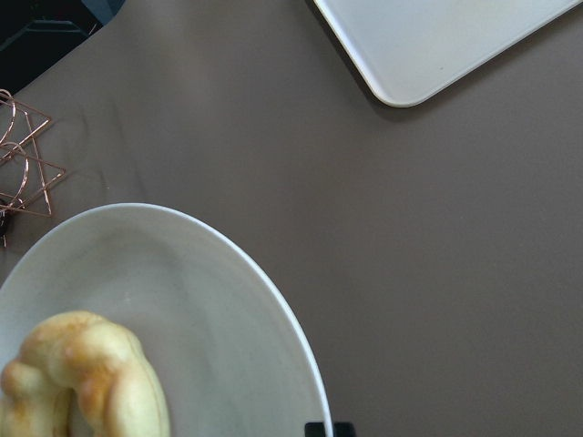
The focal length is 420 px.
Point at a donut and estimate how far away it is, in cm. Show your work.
Location: (82, 355)
Opposite edges: (85, 311), (85, 419)
Size in pixels = 419 - 311 = 108 px
True size ≈ 4.7 cm
Distance = focal length × true size / size in pixels = 420 × 4.7 / 108 = 18.3 cm
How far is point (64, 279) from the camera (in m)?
0.20
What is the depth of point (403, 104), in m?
0.39
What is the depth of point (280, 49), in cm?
45.3
